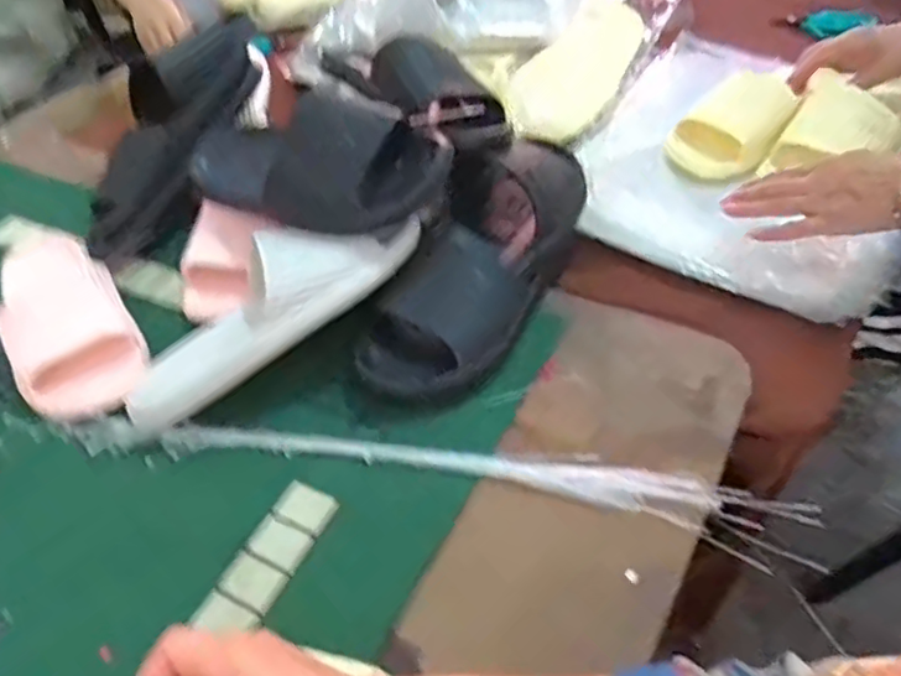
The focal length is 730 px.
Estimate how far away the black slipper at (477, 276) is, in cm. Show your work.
Edge pixels: (568, 151), (392, 401)
Actual size across the view ≈ 25.2 cm
Apparent size = √((568 − 392)² + (401 − 151)²) = 306 px
Distance from the camera = focal length × actual size / apparent size = 730 × 25.2 / 306 = 60.1 cm
